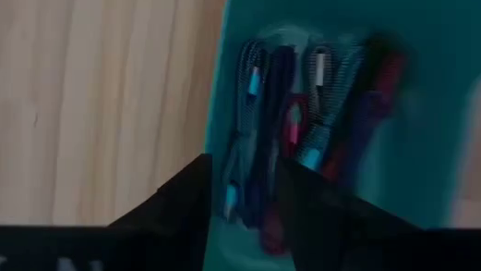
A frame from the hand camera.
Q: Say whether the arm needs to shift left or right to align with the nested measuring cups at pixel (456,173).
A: I can't see the nested measuring cups here.
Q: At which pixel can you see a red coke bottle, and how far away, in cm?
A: This photo doesn't show any red coke bottle.
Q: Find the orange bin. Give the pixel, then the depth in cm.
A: I don't see any orange bin in this image.
Q: Locate the bin with one point.
A: (441,89)
